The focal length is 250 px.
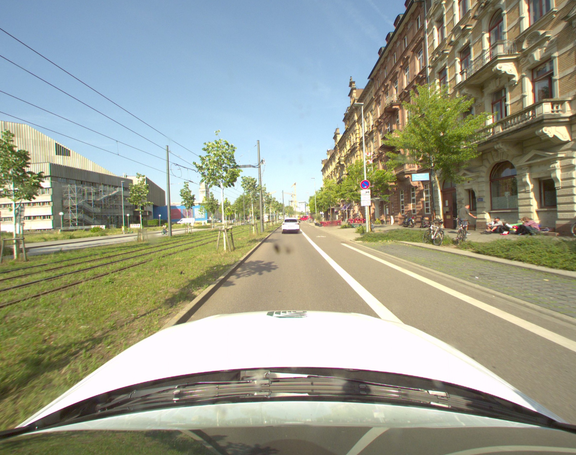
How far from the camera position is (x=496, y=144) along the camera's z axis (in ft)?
40.6

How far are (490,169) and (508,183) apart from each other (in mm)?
3789

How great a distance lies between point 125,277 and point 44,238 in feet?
109

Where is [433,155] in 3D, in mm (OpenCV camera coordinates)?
(6717, -3305, 11373)

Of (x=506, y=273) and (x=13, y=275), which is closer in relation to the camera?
(x=506, y=273)

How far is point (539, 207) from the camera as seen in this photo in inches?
466

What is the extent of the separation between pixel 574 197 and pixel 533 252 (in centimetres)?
647

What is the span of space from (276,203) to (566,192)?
43.2m

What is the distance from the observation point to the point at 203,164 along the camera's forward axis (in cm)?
1136

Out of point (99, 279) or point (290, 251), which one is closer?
point (99, 279)

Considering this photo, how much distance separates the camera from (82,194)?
61.6 m

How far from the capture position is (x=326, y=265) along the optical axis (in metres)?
7.95

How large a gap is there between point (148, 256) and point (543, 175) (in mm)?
18365

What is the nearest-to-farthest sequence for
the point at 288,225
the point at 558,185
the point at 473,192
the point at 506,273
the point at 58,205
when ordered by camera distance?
the point at 506,273, the point at 558,185, the point at 473,192, the point at 288,225, the point at 58,205

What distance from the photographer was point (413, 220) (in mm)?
21099

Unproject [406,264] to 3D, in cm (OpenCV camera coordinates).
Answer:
(376, 114, 795)

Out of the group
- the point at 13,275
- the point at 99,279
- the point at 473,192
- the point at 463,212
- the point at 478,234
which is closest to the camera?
the point at 99,279

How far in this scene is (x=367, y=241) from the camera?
1456cm

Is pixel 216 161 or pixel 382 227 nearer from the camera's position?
pixel 216 161

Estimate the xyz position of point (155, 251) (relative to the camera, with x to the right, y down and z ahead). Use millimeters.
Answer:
(-6826, 1226, 12585)

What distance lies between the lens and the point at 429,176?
1981cm

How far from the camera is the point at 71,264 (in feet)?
33.5

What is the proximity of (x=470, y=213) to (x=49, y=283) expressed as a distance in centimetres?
1803
